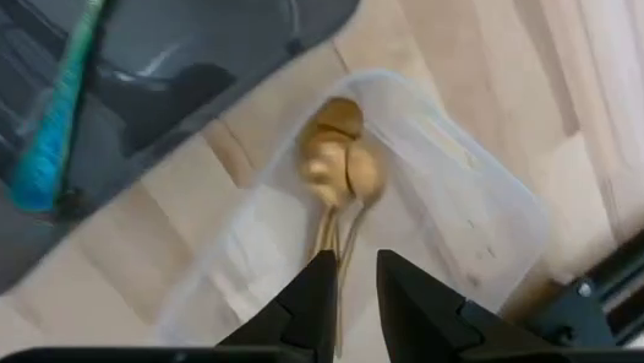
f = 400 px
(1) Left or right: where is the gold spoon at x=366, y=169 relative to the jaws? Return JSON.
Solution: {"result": "right"}
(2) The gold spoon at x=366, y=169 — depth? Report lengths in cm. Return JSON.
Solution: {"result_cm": 23.2}
